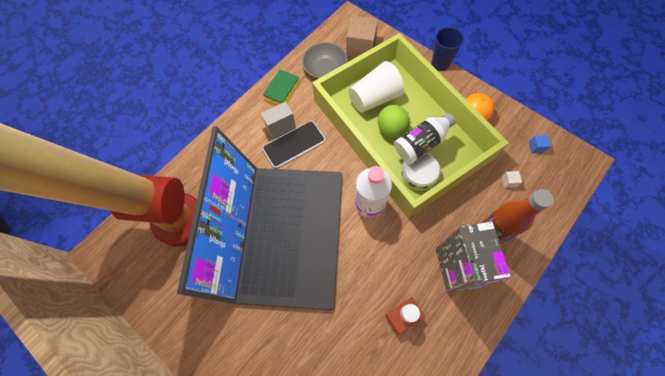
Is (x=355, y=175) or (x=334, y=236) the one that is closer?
(x=334, y=236)

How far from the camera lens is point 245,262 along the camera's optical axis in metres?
0.760

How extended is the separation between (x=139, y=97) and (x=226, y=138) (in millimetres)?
1276

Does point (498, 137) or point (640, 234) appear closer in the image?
point (498, 137)

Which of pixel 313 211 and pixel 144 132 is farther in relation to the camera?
pixel 144 132

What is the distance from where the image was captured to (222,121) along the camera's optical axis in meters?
0.907

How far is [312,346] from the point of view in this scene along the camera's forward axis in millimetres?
708

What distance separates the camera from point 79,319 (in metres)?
0.603

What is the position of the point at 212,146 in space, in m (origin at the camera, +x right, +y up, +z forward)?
(-0.220, 0.077, 0.663)

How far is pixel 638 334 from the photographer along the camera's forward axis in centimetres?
127.8

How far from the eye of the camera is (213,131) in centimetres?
67.2

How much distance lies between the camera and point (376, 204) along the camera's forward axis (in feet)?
2.354

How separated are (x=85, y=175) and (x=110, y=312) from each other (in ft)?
1.250

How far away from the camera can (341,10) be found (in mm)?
1034

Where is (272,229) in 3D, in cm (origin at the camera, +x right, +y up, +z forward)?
(-13.1, -9.0, 78.5)

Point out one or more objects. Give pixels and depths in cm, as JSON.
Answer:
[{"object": "cube", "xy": [539, 143], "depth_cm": 82.5}, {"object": "cylinder", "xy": [409, 313], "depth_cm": 67.2}, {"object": "laptop", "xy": [263, 233], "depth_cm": 78.2}]

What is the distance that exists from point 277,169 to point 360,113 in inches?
9.88

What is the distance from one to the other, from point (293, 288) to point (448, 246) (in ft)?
1.047
